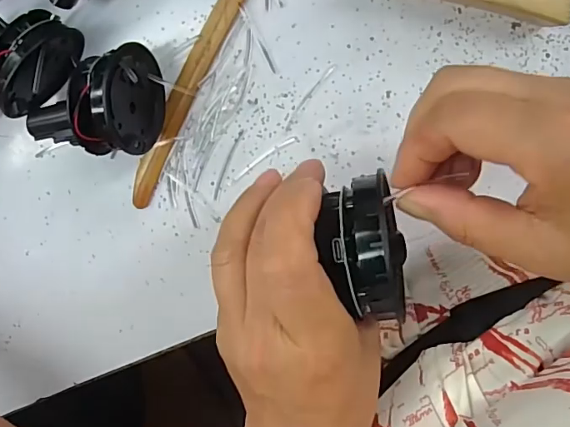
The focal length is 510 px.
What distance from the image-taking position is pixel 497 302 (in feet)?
0.901

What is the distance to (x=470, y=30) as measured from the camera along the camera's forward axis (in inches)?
11.63

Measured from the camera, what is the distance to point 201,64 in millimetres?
313

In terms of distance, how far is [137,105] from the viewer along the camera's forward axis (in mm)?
296

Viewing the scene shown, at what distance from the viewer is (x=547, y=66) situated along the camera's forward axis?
294 mm

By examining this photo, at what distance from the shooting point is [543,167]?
0.482 feet

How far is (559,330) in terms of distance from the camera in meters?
0.235

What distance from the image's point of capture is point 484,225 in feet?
0.583

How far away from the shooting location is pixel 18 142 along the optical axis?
0.340m
